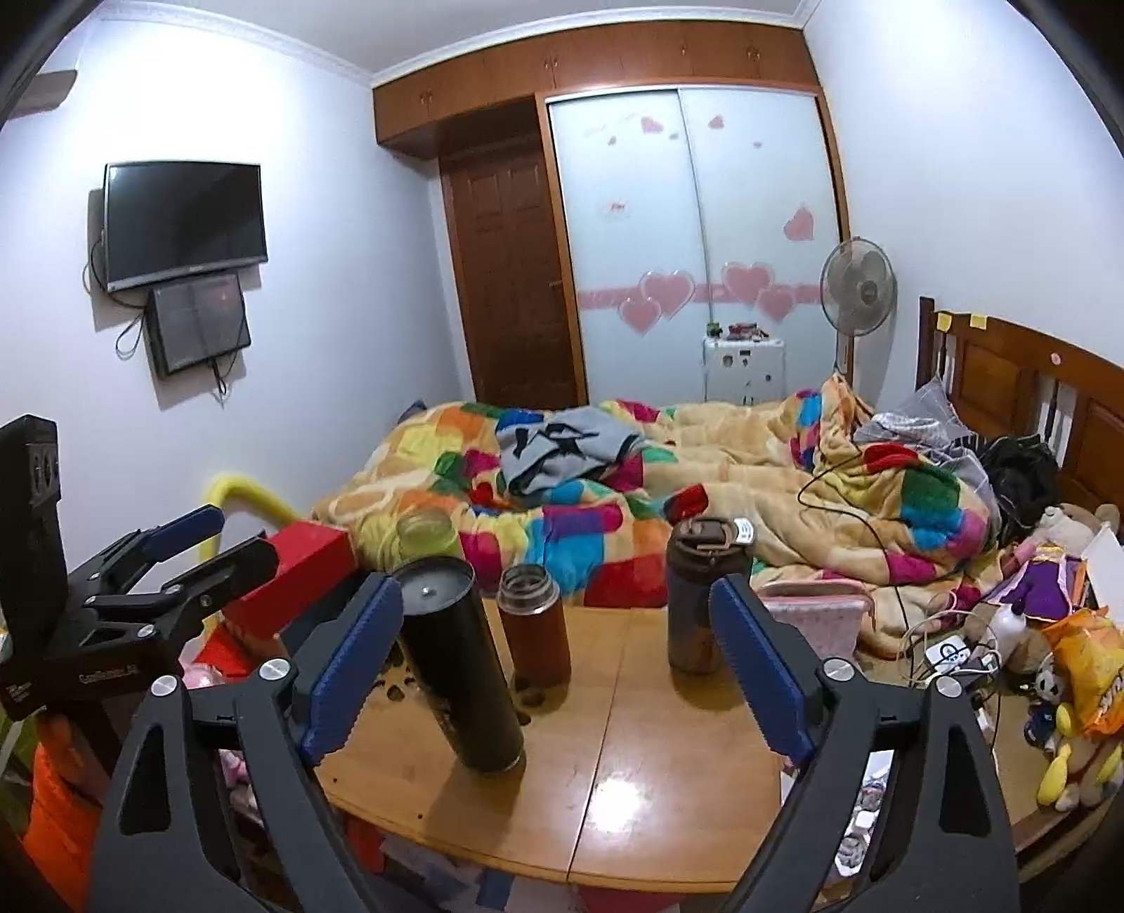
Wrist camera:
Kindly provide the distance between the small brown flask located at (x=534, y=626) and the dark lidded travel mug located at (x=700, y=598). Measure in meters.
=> 0.150m
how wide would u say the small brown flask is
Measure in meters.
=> 0.058m
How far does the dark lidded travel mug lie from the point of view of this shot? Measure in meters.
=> 0.353m
